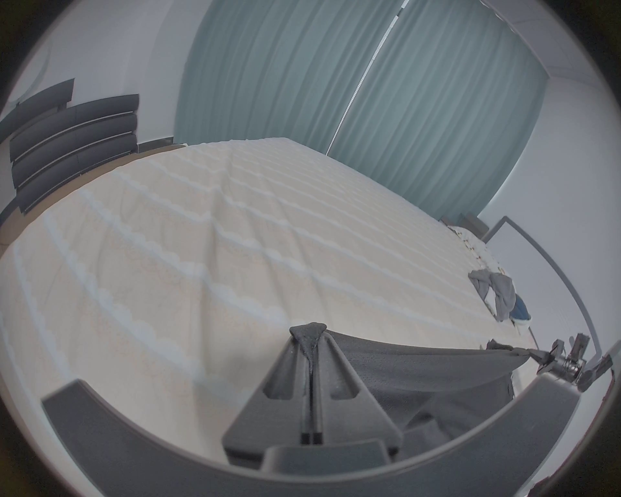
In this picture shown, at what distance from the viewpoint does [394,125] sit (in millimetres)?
1035

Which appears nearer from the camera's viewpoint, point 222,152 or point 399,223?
point 222,152

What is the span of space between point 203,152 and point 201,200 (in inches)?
10.06

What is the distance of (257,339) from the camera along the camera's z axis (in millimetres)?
131

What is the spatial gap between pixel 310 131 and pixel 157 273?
56.26 inches

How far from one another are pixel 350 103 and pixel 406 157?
62.1 cm

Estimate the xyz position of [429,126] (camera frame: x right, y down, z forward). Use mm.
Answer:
(960, -976, 968)

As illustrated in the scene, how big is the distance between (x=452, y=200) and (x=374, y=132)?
3.417 feet

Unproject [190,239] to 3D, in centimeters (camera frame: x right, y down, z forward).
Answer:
(-14.2, -1.0, 17.5)

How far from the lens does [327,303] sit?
7.44 inches

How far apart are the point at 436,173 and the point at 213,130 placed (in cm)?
207.8

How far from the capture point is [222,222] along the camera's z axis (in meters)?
0.215

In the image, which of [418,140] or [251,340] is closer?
[251,340]

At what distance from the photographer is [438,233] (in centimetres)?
79.0

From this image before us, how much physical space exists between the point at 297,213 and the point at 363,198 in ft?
1.188

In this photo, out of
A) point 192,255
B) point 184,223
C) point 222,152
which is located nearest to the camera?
point 192,255

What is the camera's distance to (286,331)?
0.146 m

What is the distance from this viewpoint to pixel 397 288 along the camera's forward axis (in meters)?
0.264

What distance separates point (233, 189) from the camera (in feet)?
0.951

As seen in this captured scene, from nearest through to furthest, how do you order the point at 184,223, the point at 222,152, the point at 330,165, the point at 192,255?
the point at 192,255, the point at 184,223, the point at 222,152, the point at 330,165

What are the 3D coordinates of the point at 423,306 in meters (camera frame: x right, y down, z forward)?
(0.206, 0.105, 0.258)

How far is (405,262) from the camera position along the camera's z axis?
348 millimetres

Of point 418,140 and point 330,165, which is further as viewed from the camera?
point 418,140
